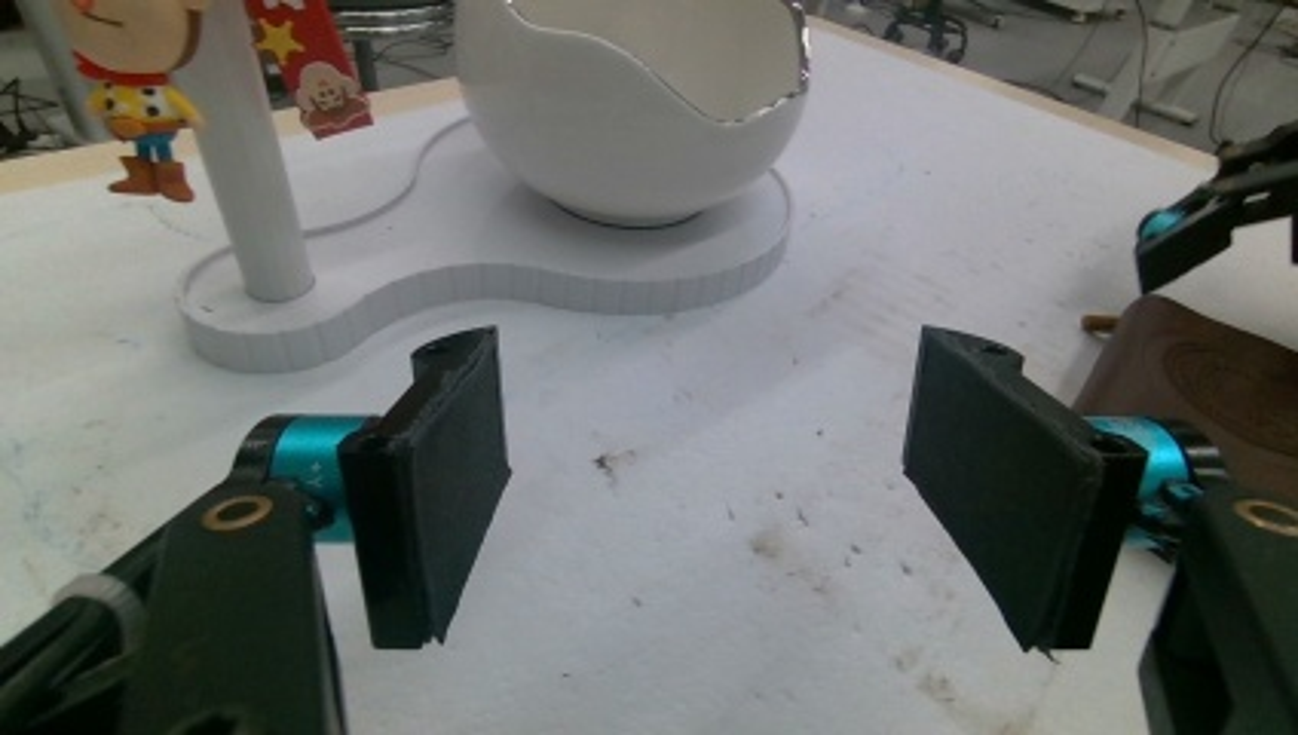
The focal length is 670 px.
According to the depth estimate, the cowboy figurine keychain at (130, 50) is 13.1 centimetres from the camera.
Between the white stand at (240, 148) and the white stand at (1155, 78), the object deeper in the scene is the white stand at (1155, 78).
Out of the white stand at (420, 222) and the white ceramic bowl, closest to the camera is the white ceramic bowl.
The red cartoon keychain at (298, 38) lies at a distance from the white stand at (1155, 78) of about 325.4 centimetres.
